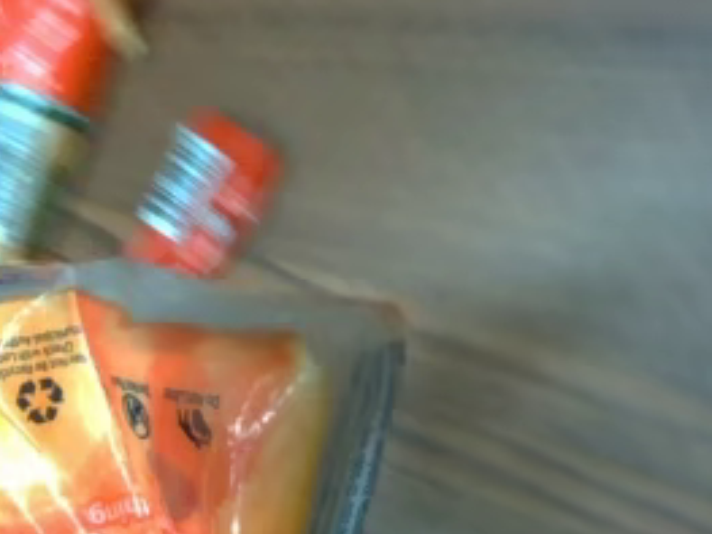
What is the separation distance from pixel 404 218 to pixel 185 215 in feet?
0.23

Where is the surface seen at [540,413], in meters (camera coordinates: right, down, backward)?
(0.053, 0.043, -0.262)

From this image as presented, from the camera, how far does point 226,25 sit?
0.967 ft

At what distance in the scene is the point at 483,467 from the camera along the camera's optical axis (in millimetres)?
264

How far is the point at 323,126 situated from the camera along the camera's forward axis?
0.28 meters

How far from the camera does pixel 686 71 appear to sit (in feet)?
0.86

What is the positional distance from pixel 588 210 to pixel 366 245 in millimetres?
66

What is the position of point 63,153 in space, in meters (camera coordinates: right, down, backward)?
(-0.099, -0.038, -0.291)

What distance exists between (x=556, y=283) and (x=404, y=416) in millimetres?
59

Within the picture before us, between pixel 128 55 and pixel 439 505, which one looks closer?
pixel 439 505

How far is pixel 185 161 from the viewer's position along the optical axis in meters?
0.29

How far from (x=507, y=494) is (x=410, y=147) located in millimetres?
108

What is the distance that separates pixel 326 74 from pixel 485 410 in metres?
0.12

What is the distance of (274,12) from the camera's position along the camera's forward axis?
29.1cm

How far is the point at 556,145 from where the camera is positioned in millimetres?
267

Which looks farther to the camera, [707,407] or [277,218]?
[277,218]

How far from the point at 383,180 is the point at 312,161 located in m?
0.02

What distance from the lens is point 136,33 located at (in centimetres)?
29.8

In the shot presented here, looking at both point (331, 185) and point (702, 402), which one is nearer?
point (702, 402)

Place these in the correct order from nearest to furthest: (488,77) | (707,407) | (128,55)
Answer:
(707,407), (488,77), (128,55)

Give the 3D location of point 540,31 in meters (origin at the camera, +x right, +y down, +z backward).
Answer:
(0.053, -0.069, -0.271)

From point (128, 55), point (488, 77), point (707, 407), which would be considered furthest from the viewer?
point (128, 55)

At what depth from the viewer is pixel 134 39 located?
0.964ft
